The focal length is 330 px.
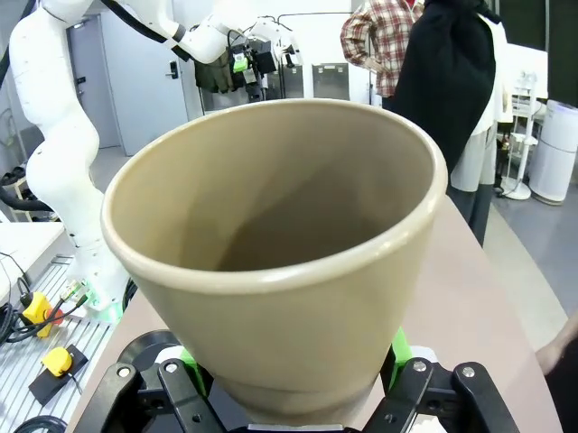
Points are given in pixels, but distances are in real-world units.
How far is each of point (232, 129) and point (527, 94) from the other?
9.449 feet

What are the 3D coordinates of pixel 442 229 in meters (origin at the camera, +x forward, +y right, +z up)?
(0.577, 0.287, -0.005)

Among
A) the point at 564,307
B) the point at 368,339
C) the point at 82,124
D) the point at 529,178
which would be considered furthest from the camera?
the point at 529,178

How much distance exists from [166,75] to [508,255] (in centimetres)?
370.6

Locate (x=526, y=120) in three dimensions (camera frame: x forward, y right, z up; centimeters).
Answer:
(222.1, 204.9, 93.2)

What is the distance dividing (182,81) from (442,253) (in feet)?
11.755

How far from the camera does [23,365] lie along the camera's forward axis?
495 millimetres

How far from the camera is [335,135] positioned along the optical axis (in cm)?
10.4

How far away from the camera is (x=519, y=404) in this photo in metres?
0.272

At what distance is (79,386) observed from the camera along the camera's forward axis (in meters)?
0.474

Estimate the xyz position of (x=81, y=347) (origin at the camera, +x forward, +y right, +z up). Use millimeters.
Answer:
(553, -439, -253)

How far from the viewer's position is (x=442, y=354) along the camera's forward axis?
35.4 cm

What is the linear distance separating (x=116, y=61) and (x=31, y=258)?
3.475 metres

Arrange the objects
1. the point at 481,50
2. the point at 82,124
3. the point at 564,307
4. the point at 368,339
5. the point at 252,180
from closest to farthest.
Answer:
the point at 368,339, the point at 252,180, the point at 82,124, the point at 481,50, the point at 564,307

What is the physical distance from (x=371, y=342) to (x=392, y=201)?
1.69 inches

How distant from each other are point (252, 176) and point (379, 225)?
0.158 feet

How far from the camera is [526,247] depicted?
5.872ft

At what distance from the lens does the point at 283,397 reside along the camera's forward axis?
85 mm

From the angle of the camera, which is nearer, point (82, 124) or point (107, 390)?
point (107, 390)

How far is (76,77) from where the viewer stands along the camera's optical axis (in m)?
3.756

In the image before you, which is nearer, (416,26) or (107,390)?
(107,390)

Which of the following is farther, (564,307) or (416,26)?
(564,307)

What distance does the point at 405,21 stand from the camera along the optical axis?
145.9 centimetres
